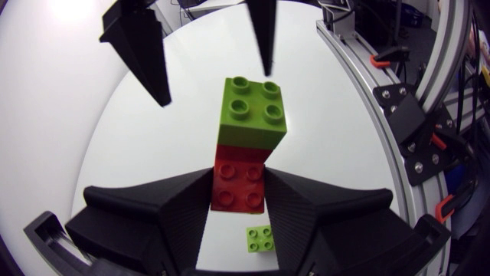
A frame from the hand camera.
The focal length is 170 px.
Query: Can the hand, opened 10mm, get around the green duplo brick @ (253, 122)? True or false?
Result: false
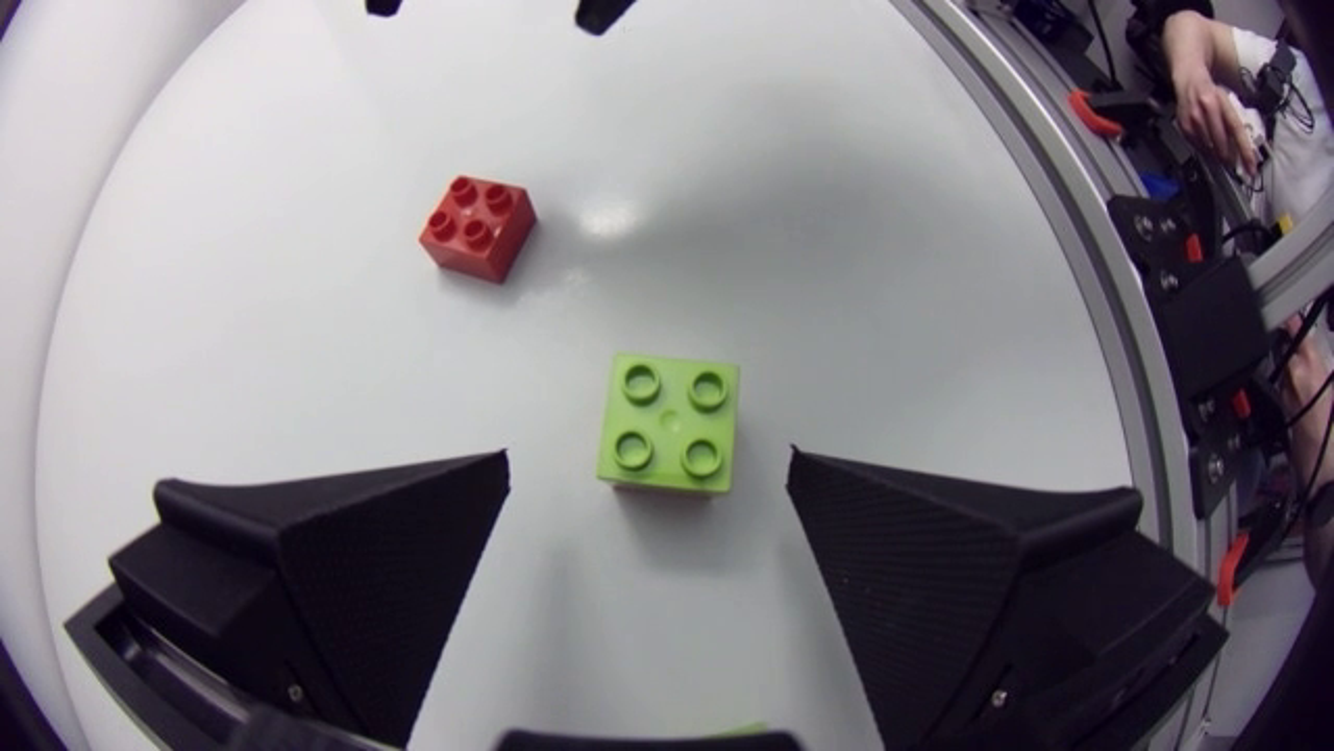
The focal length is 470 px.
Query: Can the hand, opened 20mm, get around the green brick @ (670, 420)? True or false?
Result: false
